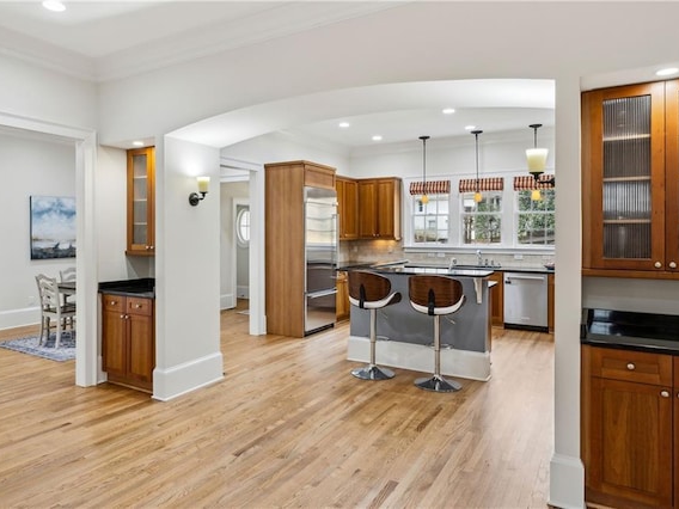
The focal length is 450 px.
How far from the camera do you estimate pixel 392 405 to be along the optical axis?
392 cm

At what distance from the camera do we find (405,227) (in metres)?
8.38

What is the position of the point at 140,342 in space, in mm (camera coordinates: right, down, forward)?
(-1884, 831, 4245)

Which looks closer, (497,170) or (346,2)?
(346,2)

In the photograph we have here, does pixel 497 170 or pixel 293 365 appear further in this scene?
pixel 497 170

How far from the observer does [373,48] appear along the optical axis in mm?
3107

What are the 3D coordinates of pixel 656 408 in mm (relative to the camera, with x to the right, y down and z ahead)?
(1595, 773, 2314)

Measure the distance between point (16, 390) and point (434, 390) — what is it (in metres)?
3.97

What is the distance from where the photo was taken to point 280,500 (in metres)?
2.50

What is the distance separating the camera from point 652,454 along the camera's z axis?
233 centimetres

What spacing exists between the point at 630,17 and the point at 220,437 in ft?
11.7

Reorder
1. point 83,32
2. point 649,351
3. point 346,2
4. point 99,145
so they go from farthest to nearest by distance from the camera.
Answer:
point 99,145
point 83,32
point 346,2
point 649,351

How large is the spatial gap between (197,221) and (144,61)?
1.53 metres

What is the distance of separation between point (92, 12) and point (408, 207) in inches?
235

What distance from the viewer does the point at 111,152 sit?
4.56 meters

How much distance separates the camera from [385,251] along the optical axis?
857 centimetres

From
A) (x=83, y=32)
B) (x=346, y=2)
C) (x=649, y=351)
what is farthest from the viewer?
(x=83, y=32)

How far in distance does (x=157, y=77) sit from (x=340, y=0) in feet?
6.60

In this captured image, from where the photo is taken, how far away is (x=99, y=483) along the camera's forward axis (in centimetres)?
265

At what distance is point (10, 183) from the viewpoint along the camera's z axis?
6.96 meters

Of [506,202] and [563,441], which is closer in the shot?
[563,441]

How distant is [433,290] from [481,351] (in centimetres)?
102

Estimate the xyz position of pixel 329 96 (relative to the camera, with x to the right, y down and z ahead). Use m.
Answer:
(-0.08, -1.19, 3.41)
